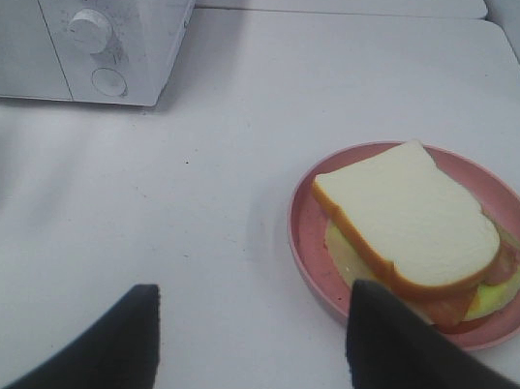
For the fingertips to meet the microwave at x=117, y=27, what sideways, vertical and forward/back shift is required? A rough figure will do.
12 cm to the left, 5 cm up, 38 cm forward

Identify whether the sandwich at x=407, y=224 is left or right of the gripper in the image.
right

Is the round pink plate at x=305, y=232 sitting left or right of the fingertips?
right

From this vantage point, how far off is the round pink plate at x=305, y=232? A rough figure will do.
42 cm

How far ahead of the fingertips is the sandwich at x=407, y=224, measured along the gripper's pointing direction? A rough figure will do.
23 cm

